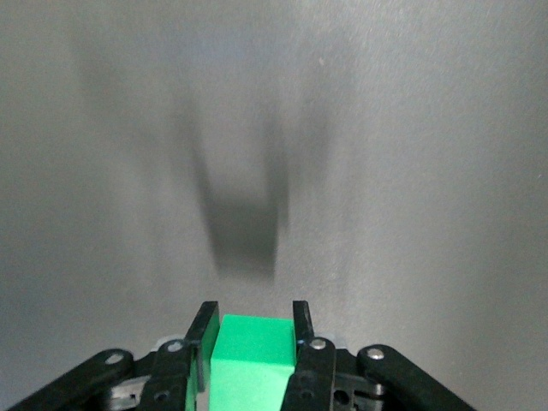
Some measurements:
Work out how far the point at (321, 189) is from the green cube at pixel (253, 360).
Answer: 0.099 metres
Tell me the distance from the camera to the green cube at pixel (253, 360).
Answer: 0.124 metres
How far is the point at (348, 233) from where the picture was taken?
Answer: 0.197 metres
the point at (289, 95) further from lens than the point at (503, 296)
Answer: Nope
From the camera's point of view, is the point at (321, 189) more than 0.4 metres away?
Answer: Nope
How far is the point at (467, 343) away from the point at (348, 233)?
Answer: 0.112 metres
